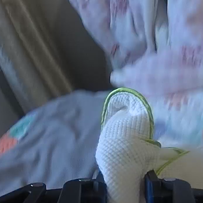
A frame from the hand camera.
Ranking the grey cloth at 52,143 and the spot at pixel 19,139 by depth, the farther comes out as the spot at pixel 19,139.
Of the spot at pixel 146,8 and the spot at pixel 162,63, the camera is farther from the spot at pixel 146,8.
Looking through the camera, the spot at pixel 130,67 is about 48.4 cm away.
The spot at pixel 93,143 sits 35.1 cm from the camera.
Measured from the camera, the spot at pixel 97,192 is 10.2 cm away.
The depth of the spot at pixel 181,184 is 9.3 cm.
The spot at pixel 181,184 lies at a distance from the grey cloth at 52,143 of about 32.6 cm.
